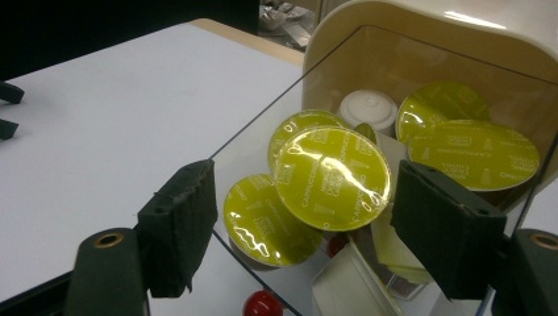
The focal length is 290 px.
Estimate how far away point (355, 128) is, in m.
0.168
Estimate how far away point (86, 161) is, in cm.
32.8
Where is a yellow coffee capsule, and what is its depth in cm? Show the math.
Location: (332, 170)
Edge pixels: (276, 185), (389, 172)
Apparent span = √((389 - 276)² + (185 - 172)²) = 114 px
Physical span ≈ 4.9 cm
Depth = focal length × physical span / apparent span = 290 × 4.9 / 114 = 12.5 cm
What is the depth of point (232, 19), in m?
1.294
